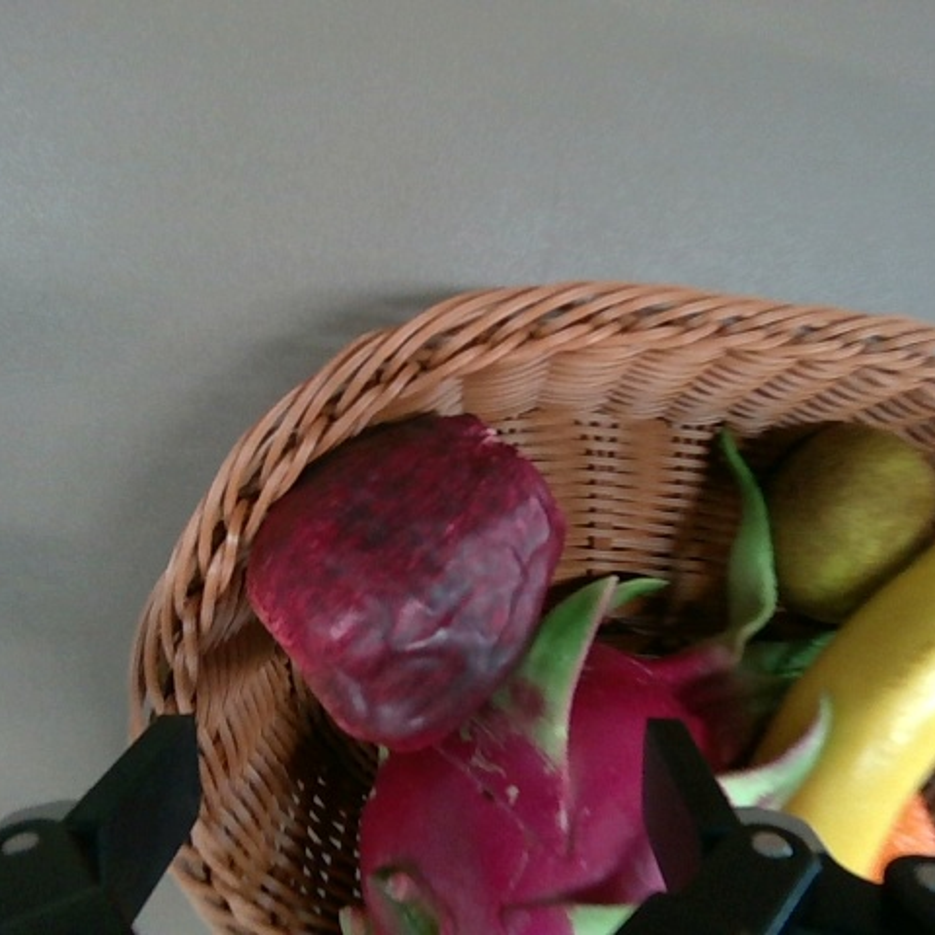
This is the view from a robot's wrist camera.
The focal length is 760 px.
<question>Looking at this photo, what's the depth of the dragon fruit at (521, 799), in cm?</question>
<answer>around 18.1 cm</answer>
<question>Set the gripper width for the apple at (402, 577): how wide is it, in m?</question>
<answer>around 0.073 m</answer>
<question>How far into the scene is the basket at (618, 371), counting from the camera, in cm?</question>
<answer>around 22.2 cm</answer>
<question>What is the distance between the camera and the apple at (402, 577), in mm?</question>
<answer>around 165 mm</answer>
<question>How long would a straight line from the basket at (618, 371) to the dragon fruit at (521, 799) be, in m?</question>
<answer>around 0.120 m</answer>
